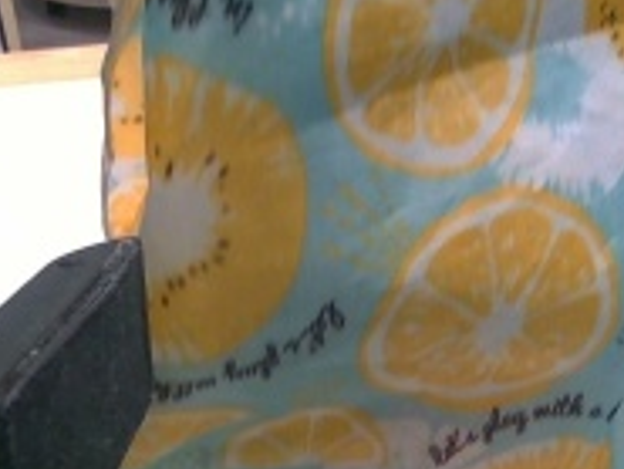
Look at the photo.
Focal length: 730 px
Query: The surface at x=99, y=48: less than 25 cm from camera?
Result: nope
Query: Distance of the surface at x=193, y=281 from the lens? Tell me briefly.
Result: It's about 11.0 cm away.
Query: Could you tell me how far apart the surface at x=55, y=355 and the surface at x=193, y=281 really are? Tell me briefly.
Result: It's about 3.5 cm.
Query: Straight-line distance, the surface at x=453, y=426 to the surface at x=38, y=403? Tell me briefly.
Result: It's about 10.0 cm.
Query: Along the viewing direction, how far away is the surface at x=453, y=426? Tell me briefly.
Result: 15.1 cm from the camera.
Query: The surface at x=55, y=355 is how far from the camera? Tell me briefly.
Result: Estimated at 7.6 cm.
